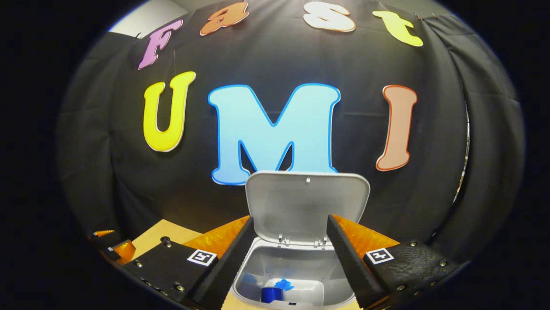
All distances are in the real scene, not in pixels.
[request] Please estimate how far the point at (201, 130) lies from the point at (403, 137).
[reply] About 0.59 m.
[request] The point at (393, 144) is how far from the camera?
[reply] About 0.36 m.
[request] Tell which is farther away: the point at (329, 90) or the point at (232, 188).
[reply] The point at (232, 188).
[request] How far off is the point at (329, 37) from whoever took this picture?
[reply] About 0.32 m.
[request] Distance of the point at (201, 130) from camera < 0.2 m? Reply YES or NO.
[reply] NO.
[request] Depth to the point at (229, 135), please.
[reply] About 0.39 m.
